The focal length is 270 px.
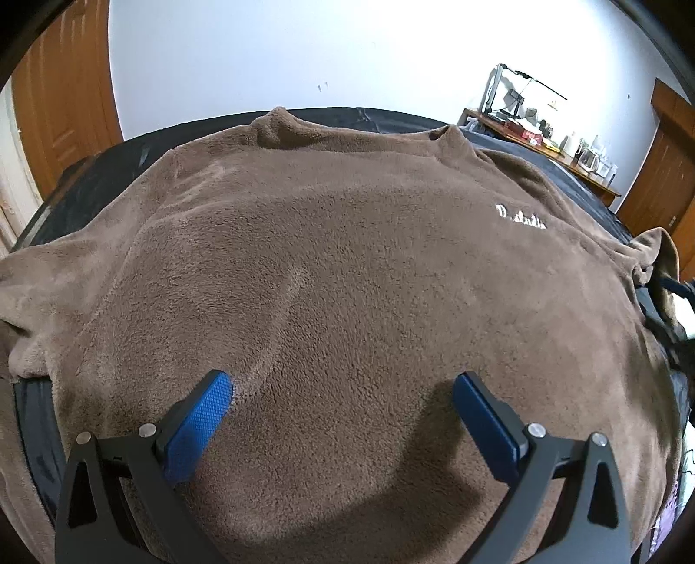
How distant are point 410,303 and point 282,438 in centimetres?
9.0

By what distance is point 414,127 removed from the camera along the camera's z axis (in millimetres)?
365

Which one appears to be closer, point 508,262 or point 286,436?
point 286,436

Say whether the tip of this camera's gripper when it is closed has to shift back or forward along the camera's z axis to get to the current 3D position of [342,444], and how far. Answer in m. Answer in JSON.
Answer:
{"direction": "back", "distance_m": 0.038}

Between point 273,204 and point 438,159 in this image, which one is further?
point 438,159

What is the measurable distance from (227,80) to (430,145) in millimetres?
1398

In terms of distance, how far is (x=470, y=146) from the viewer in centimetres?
28.0

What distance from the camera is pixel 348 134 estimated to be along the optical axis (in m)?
0.236

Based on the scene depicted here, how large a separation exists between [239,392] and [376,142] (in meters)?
0.256

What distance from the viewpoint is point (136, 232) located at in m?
0.136

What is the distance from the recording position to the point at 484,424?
0.248ft

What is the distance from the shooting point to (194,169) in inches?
7.58

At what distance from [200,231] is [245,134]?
137 mm

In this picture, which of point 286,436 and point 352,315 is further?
point 352,315

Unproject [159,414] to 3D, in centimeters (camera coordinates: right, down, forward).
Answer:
(-7.9, 5.2, 8.6)

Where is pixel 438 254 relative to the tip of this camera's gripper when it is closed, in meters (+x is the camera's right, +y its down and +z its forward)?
(0.060, -0.059, 0.029)

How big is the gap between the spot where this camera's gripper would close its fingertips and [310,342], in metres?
0.023

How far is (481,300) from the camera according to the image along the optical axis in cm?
14.2

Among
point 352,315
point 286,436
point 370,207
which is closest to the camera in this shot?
point 286,436

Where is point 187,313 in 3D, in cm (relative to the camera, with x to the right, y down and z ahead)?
(-7.6, 1.0, 11.4)

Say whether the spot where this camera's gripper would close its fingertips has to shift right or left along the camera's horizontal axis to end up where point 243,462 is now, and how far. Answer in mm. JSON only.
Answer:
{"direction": "left", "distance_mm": 38}

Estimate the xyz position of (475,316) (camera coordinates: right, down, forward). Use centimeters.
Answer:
(7.4, 1.3, 13.5)

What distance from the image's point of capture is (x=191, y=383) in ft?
0.318

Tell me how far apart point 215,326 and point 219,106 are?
156.4 centimetres

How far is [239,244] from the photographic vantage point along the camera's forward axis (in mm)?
144

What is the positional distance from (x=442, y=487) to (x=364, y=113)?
0.487 m

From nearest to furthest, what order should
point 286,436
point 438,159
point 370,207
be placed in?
point 286,436 < point 370,207 < point 438,159
